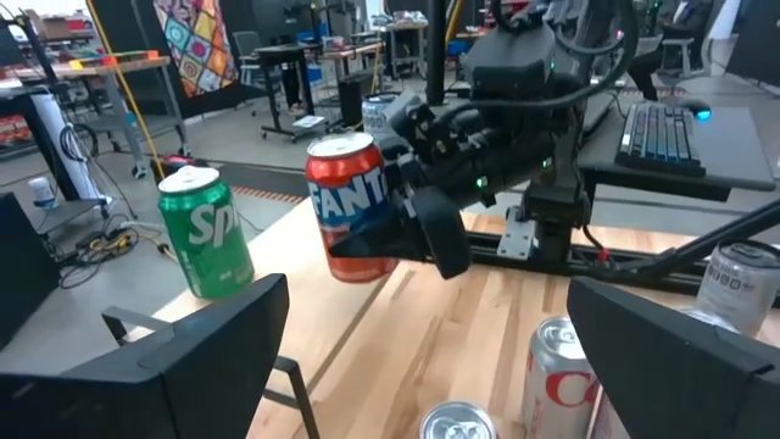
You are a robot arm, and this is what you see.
Would moving the green can located at <196, 199> rightward in the camera view bring it horizontally closer to the red Fanta aluminium can located at <345, 166>?
A. yes B. no
A
If the arm must grab whichever item is horizontally nearer the right edge of the image, which does it take, the red Fanta aluminium can located at <345, 166> or the green can located at <196, 199>?
A. the red Fanta aluminium can B. the green can
A
